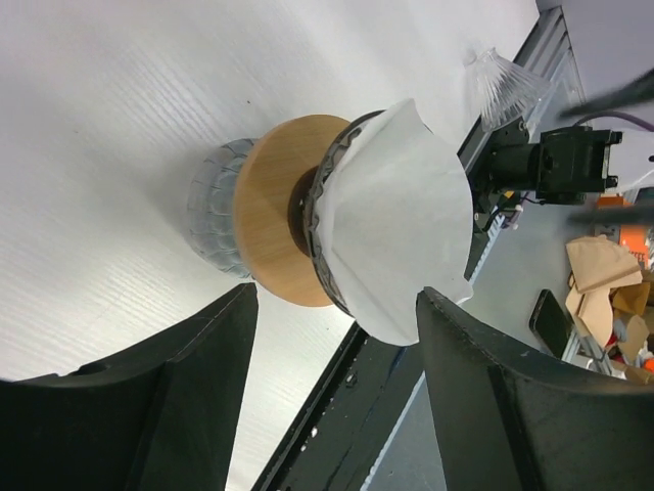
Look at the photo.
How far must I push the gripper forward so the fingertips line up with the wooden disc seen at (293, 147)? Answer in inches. The forward offset of the wooden disc seen at (293, 147) from the gripper's fingertips along the approach axis is 4.2 inches.
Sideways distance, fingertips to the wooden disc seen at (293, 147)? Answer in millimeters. Measured sideways from the fingers, the position of the wooden disc seen at (293, 147) is 24 millimeters left.
